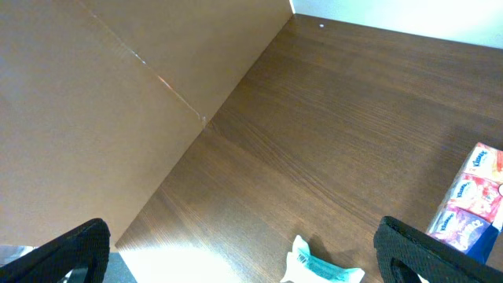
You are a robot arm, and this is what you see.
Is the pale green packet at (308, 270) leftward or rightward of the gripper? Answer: right
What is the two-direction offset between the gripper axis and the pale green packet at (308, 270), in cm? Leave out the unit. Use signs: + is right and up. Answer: 9.0, -29.0
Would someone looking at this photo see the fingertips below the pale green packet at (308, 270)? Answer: no
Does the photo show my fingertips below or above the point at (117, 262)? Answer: above
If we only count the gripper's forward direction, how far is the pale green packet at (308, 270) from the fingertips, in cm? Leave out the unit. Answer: 20.3
